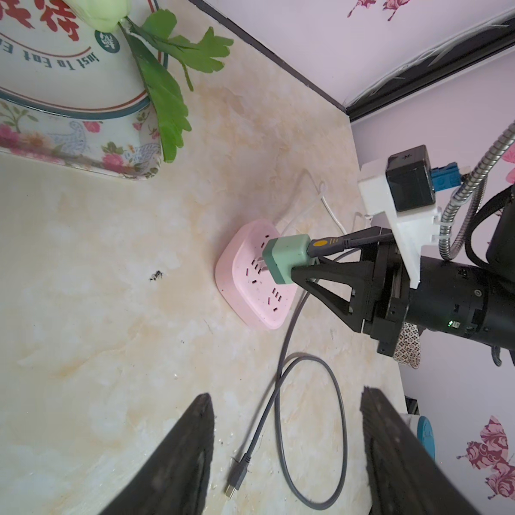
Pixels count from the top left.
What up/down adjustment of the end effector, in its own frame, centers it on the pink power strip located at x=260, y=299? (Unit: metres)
Move the gripper 0.094 metres down.
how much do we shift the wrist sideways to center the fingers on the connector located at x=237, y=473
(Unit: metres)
Probably 0.045 metres to the left.
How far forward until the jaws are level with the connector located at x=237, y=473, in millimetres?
88 millimetres in the pointing direction.
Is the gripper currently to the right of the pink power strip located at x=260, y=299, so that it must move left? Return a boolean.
true
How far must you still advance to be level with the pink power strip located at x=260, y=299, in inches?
Looks like 7.2 inches.
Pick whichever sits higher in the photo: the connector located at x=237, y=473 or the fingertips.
In the photo, the fingertips appear higher than the connector located at x=237, y=473.
